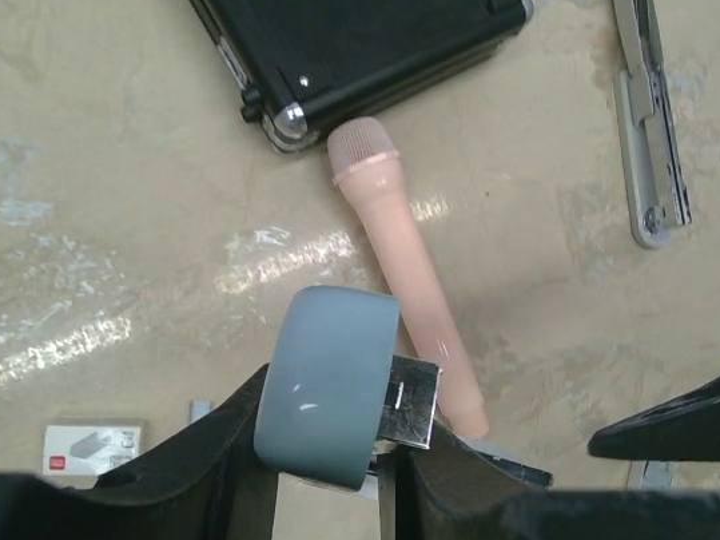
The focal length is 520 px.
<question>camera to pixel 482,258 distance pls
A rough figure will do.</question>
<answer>The camera is 402 mm from pixel 482,258.</answer>
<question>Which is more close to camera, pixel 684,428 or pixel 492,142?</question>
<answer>pixel 684,428</answer>
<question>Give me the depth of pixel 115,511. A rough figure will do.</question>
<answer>Pixel 115,511 sits about 40 mm away.</answer>
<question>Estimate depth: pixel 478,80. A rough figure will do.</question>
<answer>About 420 mm from the camera.</answer>
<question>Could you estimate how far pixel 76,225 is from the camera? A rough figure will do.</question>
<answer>It's roughly 338 mm from the lens.</answer>
